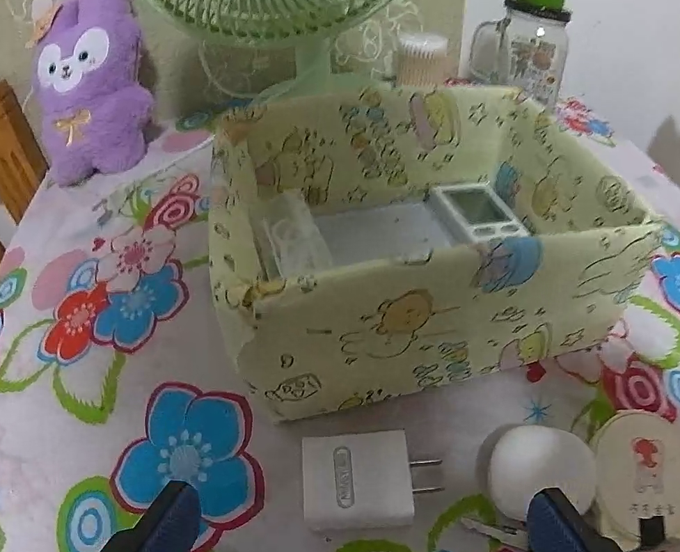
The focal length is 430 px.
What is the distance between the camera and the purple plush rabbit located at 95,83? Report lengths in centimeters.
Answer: 34.8
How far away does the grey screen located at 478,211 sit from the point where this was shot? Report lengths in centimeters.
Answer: 26.8
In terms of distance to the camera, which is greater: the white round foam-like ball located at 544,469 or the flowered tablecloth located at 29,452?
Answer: flowered tablecloth
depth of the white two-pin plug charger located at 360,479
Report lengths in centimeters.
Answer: 15.9
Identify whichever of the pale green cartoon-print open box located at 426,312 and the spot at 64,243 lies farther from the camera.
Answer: spot at 64,243
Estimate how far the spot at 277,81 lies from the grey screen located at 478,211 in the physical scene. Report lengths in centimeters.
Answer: 34.5
